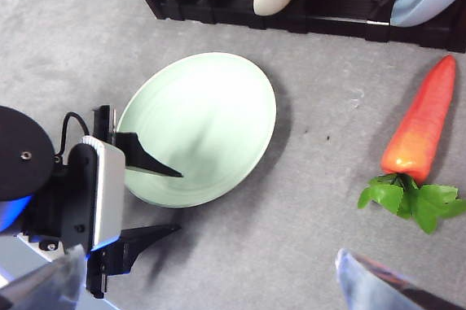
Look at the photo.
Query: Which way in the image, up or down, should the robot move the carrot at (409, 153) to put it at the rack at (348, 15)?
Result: up
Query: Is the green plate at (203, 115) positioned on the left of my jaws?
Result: yes
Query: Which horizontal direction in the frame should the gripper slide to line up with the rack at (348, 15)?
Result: right
